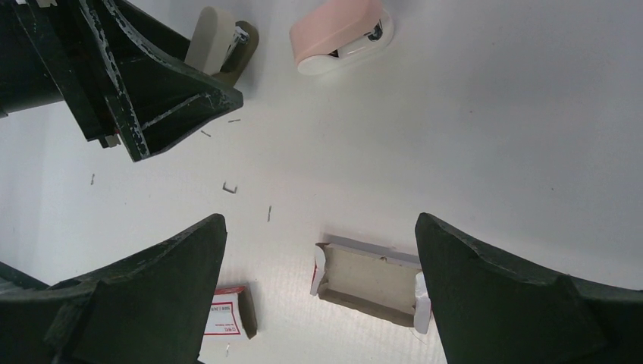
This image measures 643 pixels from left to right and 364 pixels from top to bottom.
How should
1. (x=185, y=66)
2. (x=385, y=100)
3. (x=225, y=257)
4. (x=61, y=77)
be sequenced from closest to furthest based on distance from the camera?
(x=61, y=77), (x=185, y=66), (x=385, y=100), (x=225, y=257)

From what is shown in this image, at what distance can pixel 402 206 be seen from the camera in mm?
207

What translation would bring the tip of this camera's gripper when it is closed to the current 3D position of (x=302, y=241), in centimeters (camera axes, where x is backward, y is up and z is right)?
(-8.9, -2.6, -1.4)

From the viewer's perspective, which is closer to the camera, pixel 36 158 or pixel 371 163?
pixel 371 163

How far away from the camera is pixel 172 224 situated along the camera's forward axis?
0.971 ft

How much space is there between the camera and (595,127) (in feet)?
0.540

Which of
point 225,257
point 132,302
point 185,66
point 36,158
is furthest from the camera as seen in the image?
point 36,158

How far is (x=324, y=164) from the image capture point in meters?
0.230

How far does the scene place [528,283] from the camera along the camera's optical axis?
0.073 m

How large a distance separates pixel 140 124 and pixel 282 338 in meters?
0.180

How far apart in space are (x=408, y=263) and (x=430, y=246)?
77 mm

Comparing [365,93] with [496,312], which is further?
[365,93]

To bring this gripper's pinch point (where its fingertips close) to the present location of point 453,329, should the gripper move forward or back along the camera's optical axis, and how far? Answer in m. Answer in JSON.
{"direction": "back", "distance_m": 0.041}

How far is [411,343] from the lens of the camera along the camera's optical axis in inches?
8.09

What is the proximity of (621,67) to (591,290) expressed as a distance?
0.154 meters

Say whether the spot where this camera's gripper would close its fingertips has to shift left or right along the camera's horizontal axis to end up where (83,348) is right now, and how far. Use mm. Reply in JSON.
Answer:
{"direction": "left", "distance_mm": 43}

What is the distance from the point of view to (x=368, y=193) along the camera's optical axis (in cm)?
21.6

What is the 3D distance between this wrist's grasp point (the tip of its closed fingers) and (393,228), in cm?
7.7

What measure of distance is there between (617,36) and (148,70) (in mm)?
243

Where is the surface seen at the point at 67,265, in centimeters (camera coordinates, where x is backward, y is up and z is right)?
(-37.1, -9.5, -29.5)

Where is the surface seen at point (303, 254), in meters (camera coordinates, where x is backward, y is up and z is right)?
(-0.238, -0.053, -0.015)

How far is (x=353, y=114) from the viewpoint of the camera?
0.724 ft

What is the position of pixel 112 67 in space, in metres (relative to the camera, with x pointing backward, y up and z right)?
(-0.158, 0.057, -0.104)

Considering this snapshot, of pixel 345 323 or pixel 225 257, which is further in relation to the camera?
pixel 225 257

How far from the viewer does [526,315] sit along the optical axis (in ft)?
0.229

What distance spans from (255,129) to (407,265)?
0.151m

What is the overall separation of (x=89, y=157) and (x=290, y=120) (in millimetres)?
254
